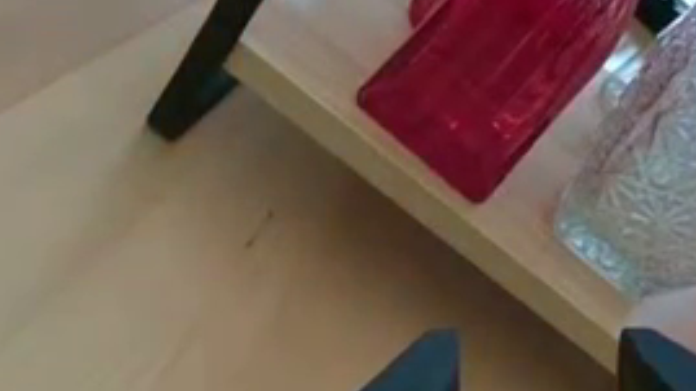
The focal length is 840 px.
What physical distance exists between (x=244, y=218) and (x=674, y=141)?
13.4 cm

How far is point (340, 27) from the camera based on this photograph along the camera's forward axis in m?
0.283

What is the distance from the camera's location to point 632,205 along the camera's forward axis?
0.843ft

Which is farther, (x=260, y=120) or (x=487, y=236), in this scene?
(x=260, y=120)

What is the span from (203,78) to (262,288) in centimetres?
6.5

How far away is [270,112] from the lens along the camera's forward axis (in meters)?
0.313

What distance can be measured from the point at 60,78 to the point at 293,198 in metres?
0.080

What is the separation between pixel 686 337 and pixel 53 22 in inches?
9.31

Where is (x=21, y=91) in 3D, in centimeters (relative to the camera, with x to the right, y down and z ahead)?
(-9.2, -2.9, 25.4)

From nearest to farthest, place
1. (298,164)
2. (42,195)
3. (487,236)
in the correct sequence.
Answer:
(42,195) < (487,236) < (298,164)

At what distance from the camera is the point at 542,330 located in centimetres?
32.1

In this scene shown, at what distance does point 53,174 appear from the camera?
0.787ft

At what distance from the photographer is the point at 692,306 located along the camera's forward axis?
300 mm

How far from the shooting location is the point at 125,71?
284 mm

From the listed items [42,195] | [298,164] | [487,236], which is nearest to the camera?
[42,195]

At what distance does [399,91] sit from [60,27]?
111 millimetres

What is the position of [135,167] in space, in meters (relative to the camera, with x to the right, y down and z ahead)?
(-0.062, -0.008, 0.259)

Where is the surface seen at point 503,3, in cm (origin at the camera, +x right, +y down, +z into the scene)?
(4.4, -5.4, 23.6)

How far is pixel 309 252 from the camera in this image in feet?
0.905

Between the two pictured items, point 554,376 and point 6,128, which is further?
point 554,376

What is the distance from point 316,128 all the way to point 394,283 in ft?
0.215

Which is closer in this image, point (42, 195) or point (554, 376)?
point (42, 195)

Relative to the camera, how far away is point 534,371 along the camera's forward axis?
301mm
